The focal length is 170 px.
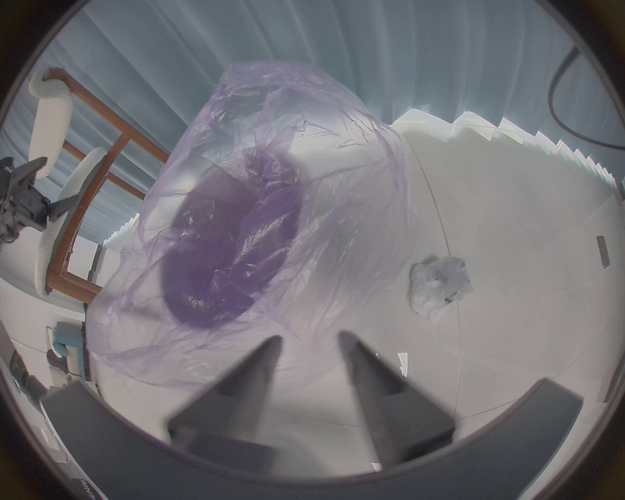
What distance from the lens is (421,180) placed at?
357 mm

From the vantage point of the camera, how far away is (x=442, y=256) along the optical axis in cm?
28.9

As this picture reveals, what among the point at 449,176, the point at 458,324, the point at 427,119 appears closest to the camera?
the point at 458,324

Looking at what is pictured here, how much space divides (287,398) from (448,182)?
0.625 metres

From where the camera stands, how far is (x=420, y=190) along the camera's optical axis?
350mm

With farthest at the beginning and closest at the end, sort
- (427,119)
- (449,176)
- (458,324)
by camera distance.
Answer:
(427,119) > (449,176) > (458,324)

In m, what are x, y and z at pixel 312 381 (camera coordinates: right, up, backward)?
(0.001, -0.259, -0.282)

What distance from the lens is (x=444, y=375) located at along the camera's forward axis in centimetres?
21.0

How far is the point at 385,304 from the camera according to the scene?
0.297 meters

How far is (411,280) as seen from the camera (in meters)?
0.296

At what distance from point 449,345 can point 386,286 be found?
0.563ft

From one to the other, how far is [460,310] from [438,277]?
0.096m

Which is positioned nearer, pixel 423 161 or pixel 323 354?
pixel 323 354

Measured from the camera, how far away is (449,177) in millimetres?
334

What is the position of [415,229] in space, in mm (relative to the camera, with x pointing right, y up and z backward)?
(222, 44, -324)

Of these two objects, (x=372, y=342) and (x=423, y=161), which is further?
(x=423, y=161)

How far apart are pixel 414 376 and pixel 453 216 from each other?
0.340 m

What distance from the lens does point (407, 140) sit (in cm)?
41.2

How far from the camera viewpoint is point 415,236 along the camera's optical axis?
0.320 metres

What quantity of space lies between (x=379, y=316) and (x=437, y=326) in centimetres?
11.4

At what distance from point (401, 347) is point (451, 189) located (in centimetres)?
37.9

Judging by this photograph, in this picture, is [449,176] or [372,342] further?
[449,176]

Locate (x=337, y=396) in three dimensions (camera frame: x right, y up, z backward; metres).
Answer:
(0.049, -0.281, -0.257)
